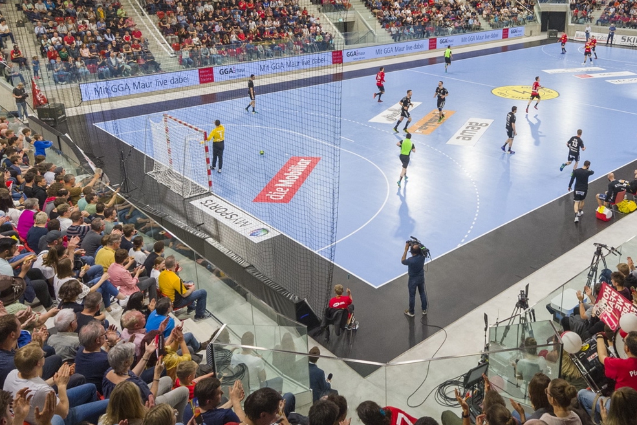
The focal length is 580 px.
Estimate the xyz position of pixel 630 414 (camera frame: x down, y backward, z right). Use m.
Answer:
(1.18, -3.28, 1.84)

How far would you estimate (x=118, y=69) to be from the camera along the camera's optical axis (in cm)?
2149

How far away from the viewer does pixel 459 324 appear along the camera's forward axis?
984 centimetres

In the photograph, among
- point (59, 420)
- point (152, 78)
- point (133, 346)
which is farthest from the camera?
point (152, 78)

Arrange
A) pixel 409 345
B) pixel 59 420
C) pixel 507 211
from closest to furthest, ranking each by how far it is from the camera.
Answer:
1. pixel 59 420
2. pixel 409 345
3. pixel 507 211

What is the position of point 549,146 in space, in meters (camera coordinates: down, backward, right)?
(-2.19, -17.95, 7.71)

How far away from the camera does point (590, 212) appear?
1320 centimetres

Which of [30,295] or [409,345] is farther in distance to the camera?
[409,345]

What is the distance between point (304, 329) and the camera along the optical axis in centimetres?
848

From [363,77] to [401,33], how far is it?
5.43m

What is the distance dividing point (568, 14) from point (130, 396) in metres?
45.6

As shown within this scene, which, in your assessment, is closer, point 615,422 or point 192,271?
point 615,422

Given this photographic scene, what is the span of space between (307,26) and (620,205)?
54.3 feet

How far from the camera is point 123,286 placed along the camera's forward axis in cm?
853

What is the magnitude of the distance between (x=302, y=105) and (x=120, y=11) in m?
7.46

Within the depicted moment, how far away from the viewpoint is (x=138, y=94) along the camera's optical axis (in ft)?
75.5

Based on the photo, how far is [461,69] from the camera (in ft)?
101

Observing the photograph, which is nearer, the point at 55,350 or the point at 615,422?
the point at 615,422

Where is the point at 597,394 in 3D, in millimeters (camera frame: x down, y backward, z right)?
(1662, -5190, 2600)

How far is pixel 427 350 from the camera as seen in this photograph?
932 centimetres

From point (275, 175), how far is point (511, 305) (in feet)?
27.7

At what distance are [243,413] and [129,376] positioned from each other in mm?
1616

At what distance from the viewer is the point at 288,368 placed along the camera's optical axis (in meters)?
7.06
